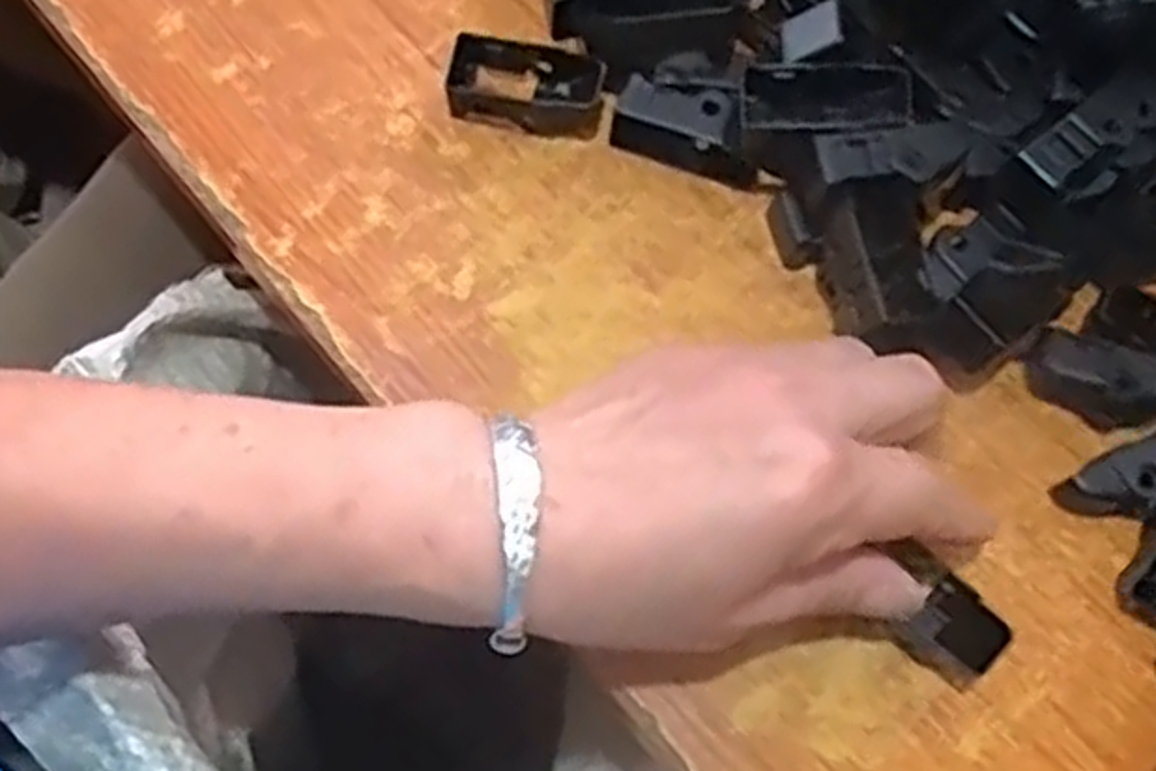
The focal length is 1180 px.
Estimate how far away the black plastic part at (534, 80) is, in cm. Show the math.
Endpoints: (447, 68), (604, 104)
Real size ≈ 5.3 cm
Apparent size = √((604 − 447)² + (104 − 68)²) = 161 px
Distance = focal length × real size / apparent size = 1180 × 5.3 / 161 = 38.8 cm
